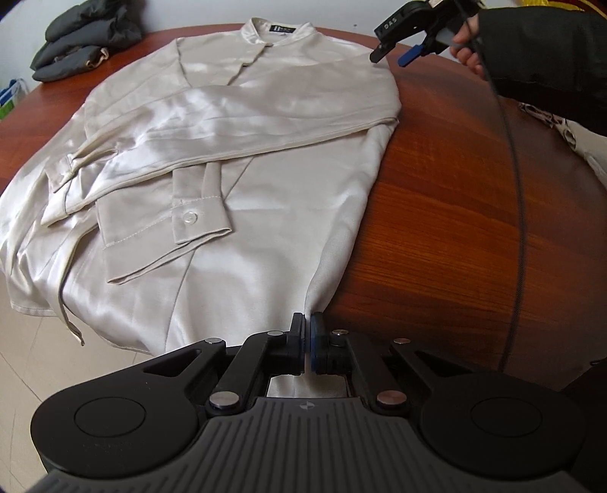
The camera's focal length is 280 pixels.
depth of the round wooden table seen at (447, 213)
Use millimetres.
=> Approximately 249mm
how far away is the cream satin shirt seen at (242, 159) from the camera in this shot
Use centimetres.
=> Approximately 26.2cm
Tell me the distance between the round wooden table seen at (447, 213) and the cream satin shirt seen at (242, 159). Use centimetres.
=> Approximately 20.5cm
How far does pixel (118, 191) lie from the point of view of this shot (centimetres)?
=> Approximately 22.6cm
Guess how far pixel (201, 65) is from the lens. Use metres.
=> Approximately 0.380m
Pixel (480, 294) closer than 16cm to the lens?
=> No
